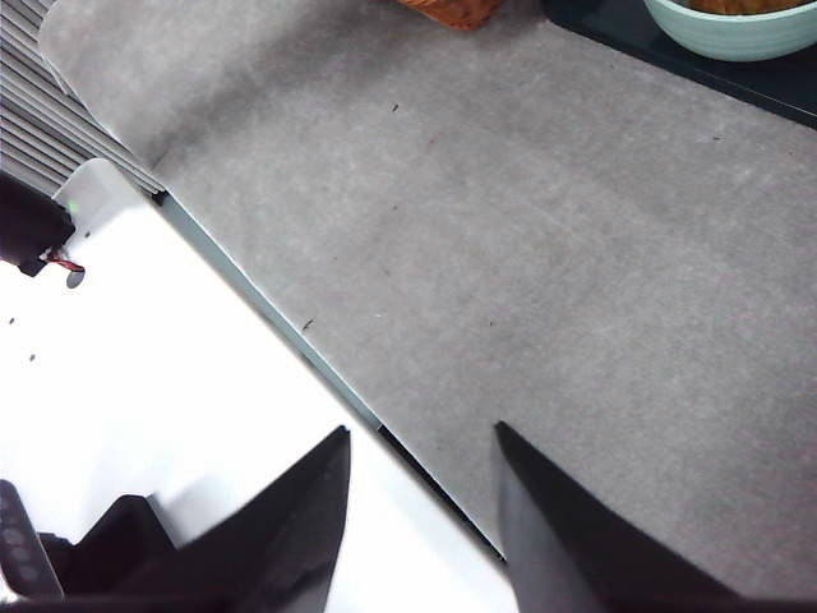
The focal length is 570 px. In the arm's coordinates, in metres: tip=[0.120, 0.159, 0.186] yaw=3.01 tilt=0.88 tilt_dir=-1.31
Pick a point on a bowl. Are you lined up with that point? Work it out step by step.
Bowl: at (781, 32)
Going straight down, the gripper lands at: (574, 509)
Error right in the image ≈ 0.119 m
Error up in the image ≈ 0.186 m
Image right, in the arm's axes = (cos(yaw), sin(yaw)) = (cos(3.01), sin(3.01)) = (-0.991, 0.131)
Image up, in the arm's axes = (-sin(yaw), cos(yaw)) = (-0.131, -0.991)
Move = error right * image right + error up * image up = 0.119 * (-0.991, 0.131) + 0.186 * (-0.131, -0.991) = (-0.142, -0.169) m
Goal = tip + move = (0.120, 0.159) + (-0.142, -0.169) = (-0.022, -0.010) m
Length of the move = sqrt((-0.142)^2 + (-0.169)^2) = 0.221 m
Lined up (within 0.02 m)? 0.221 >= 0.02, so no
